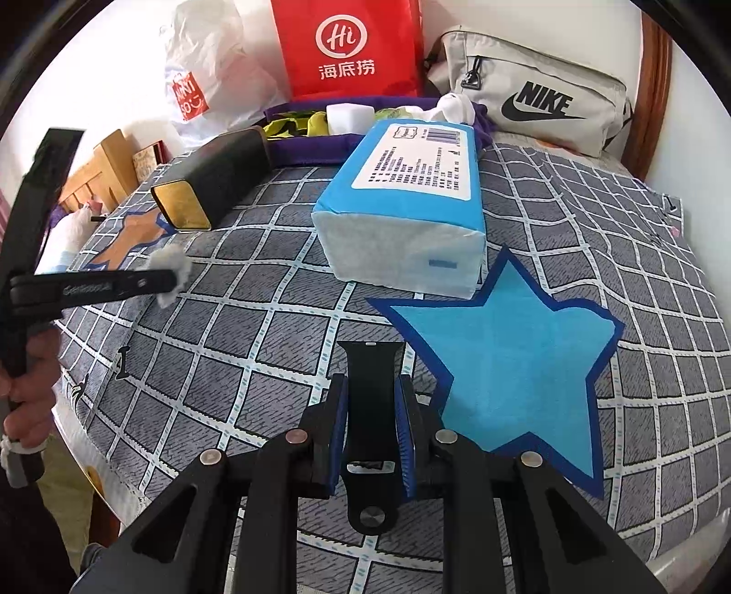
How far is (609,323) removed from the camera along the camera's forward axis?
13.0cm

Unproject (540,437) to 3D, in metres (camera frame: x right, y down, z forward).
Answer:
(0.081, 0.060, 0.107)

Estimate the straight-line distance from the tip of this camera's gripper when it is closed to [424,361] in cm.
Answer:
3.0

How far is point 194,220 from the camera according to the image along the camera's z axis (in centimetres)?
22.7

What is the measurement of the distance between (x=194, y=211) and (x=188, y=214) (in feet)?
0.048

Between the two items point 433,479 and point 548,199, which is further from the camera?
point 548,199

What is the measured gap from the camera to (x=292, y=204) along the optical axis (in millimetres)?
242

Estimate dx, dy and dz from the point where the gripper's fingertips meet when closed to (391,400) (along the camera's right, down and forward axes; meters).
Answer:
(0.008, 0.002, -0.012)

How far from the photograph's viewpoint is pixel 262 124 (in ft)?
1.179

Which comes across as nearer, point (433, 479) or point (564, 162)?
point (433, 479)

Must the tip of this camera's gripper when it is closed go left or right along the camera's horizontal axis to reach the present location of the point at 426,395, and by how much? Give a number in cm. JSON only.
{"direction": "right", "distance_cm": 2.6}

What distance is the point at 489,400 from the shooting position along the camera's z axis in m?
0.124

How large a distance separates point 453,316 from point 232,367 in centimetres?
13.0

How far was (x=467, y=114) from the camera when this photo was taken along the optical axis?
25.0 centimetres

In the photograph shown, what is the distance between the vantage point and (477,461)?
0.211 feet

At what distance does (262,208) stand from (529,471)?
0.888 ft

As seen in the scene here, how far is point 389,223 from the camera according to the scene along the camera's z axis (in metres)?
0.130

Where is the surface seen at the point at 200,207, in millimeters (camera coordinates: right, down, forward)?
(-156, -95, 210)

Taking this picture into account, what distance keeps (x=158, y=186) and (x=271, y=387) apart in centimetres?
23.4

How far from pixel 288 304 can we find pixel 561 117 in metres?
0.466

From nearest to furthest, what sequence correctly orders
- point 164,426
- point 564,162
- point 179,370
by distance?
1. point 164,426
2. point 179,370
3. point 564,162

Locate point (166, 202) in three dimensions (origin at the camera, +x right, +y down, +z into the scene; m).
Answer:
(-0.209, -0.111, 0.216)

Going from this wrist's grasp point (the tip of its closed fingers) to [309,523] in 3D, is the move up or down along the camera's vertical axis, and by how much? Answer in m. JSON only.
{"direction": "down", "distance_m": 0.058}

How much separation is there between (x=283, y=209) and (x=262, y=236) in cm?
3.6

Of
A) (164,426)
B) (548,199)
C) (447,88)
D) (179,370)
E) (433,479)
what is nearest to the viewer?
(433,479)

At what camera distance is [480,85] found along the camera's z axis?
29.9 centimetres

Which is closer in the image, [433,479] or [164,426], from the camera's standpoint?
[433,479]
